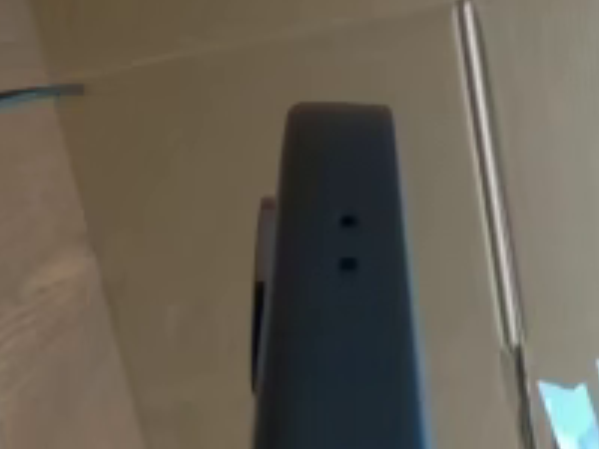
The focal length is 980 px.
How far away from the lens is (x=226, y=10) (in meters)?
1.025

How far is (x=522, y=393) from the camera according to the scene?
111.8 centimetres

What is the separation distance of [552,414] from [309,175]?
3.540ft

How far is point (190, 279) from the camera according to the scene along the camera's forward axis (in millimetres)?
1087

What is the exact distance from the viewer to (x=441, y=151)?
41.51 inches

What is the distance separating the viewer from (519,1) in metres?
1.019

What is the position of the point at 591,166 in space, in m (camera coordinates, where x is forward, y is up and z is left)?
(1.055, 0.062, -0.313)

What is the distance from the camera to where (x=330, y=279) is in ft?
0.318

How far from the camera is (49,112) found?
1.022 meters

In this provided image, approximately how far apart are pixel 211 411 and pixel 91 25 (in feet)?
1.483

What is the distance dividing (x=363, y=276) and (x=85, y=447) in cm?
86.9

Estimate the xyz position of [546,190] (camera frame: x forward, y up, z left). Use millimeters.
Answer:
(1062, 36, -267)

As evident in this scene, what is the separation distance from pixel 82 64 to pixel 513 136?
465 mm

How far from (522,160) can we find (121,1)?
45.7 centimetres

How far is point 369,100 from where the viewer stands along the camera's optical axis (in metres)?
1.043

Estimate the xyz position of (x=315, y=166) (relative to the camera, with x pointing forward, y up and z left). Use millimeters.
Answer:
(112, 7, -2)

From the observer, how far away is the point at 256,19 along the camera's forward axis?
102.6 centimetres

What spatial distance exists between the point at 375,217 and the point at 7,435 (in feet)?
2.297
